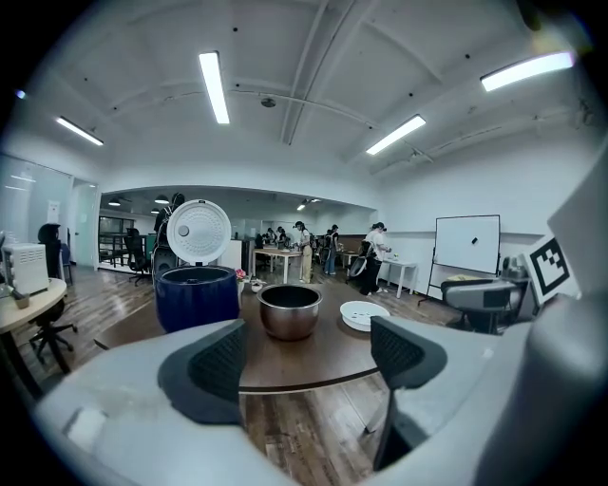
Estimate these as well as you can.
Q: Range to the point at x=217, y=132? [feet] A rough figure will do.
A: 8 ft
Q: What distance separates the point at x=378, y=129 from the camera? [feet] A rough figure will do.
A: 6 ft
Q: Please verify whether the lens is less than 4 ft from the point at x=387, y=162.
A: nope
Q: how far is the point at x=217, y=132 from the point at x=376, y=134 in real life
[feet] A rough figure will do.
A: 11 ft
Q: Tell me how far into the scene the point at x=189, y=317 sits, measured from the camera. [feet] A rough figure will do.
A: 1 ft
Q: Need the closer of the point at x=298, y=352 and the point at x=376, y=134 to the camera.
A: the point at x=298, y=352
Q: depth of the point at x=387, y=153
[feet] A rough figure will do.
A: 9 ft
